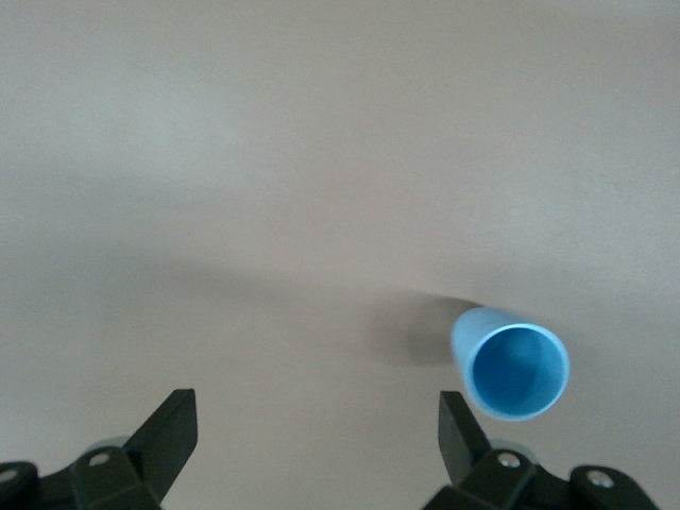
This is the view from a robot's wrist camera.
<question>Looking at this photo, is the surface at <24, 56> farther from the camera than the surface at <100, 480>? (yes/no)</question>
<answer>Yes.</answer>
<question>Estimate how far from the lens the surface at <404, 219> is. No need to be exact.</question>
<answer>0.40 m.</answer>
<question>From the surface at <632, 284>, how far is the surface at <510, 371>? No need to be exact.</question>
<answer>0.15 m.</answer>
<question>Is the surface at <510, 371> more distant from the camera than 0.8 m? (yes/no)</question>
<answer>No.</answer>
<question>Camera-to-surface at <439, 60> range? No need to be exact.</question>
<answer>0.38 m.</answer>
